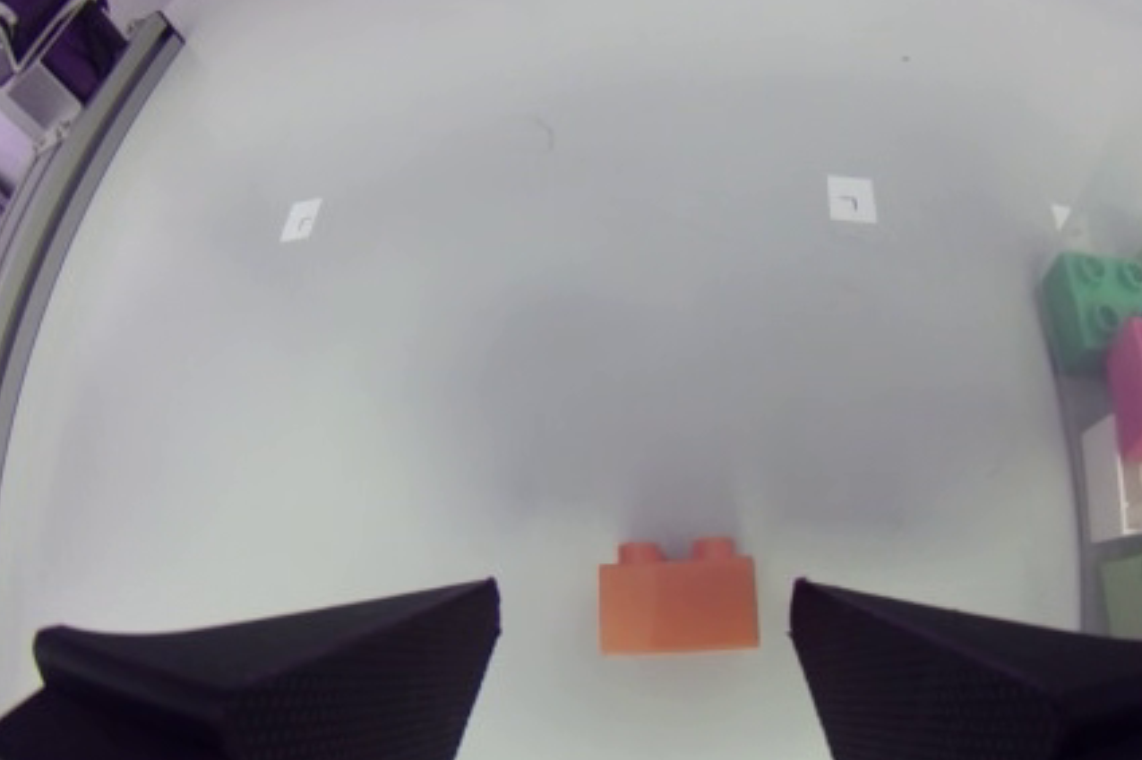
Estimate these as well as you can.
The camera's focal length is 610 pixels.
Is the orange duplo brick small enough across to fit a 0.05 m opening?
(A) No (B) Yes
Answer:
B
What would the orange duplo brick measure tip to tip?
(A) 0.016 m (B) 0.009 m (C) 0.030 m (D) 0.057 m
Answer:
C
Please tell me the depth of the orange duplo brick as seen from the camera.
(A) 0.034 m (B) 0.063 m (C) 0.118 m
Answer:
C
